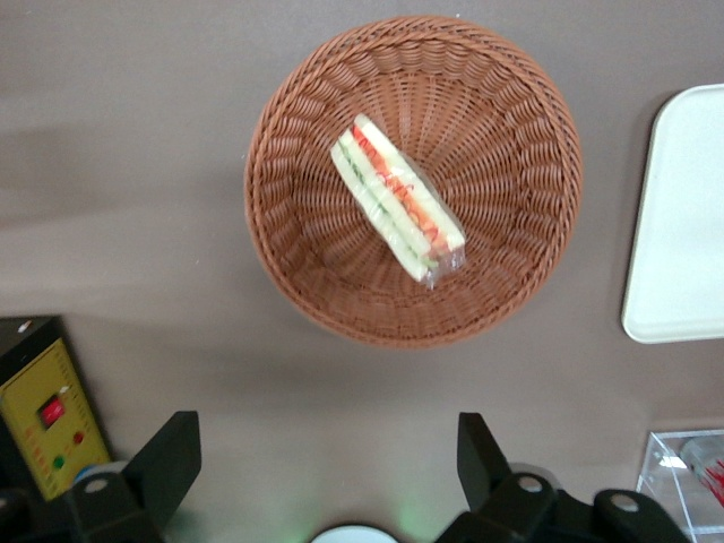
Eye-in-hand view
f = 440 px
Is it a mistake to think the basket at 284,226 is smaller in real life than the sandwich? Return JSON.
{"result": "yes"}
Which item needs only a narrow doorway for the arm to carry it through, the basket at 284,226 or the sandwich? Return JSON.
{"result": "the sandwich"}
